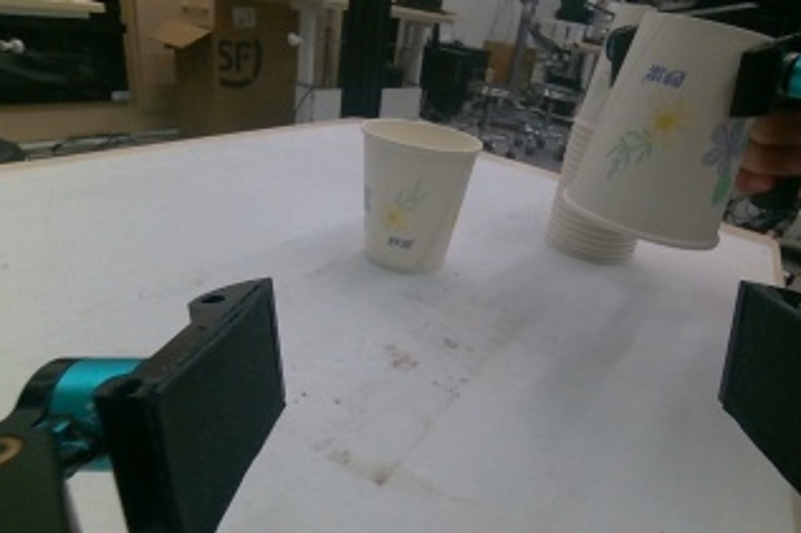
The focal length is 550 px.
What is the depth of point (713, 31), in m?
0.19
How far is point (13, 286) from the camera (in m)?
0.26
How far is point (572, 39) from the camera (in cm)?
378.1
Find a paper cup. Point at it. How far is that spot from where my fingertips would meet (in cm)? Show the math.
Where the fingertips would meet: pixel (499, 338), depth ≈ 11.4 cm
Paper cup: pixel (655, 175), depth ≈ 21.4 cm
Ahead = object depth - fingertip depth = 21.4 - 11.4 = 10.0 cm
Right of the fingertips ≈ 7.0 cm
Down from the fingertips ≈ -5.7 cm
Straight-line distance = √(ahead² + right² + down²) = √(10.0² + 7.0² + (-5.7)²) = 13.5 cm
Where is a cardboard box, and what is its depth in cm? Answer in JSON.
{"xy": [226, 39], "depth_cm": 234.8}
